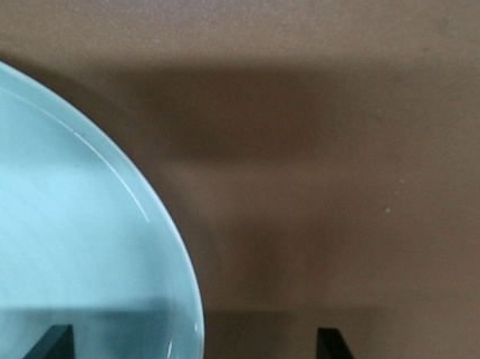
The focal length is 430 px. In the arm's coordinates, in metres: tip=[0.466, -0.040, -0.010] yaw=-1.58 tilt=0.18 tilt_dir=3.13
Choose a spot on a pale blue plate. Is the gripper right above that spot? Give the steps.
Pale blue plate: pixel (16, 225)
Spot straight below the gripper: (199, 340)
Offset right in the picture ≈ -0.058 m
Offset up in the picture ≈ 0.051 m
Picture right, in the arm's axes = (cos(yaw), sin(yaw)) = (cos(-1.58), sin(-1.58)) = (-0.009, -1.000)
Picture up, in the arm's axes = (-sin(yaw), cos(yaw)) = (1.000, -0.009)
Move = offset right * picture right + offset up * picture up = -0.058 * (-0.009, -1.000) + 0.051 * (1.000, -0.009) = (0.052, 0.058) m
New position = tip + move = (0.466, -0.040) + (0.052, 0.058) = (0.518, 0.018) m
Length of the move = sqrt(0.052^2 + 0.058^2) = 0.078 m
Lined up (within 0.02 m)? 0.078 >= 0.02, so no
